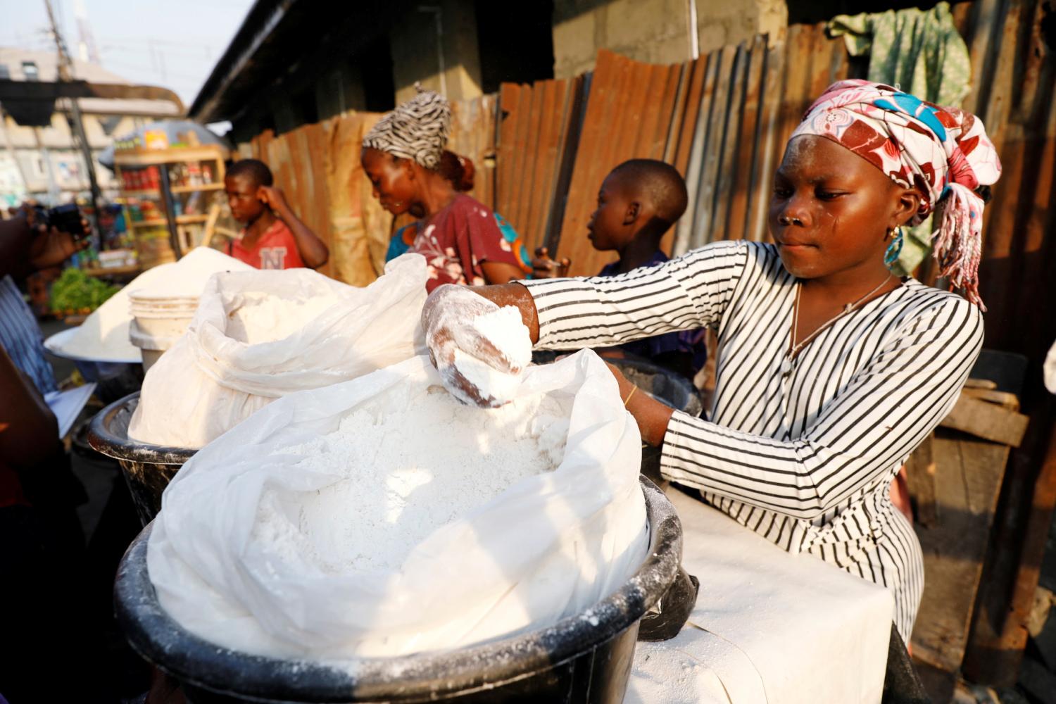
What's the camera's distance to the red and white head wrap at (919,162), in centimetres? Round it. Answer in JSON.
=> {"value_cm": 104}
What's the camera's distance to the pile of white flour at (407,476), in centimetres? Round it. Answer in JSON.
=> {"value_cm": 79}
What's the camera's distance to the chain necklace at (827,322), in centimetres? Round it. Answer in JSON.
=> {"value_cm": 113}
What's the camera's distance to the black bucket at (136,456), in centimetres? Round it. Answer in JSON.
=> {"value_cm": 96}
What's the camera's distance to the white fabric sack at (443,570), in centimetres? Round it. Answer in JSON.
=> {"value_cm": 60}
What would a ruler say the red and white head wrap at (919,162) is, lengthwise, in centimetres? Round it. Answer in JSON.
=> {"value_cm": 40}
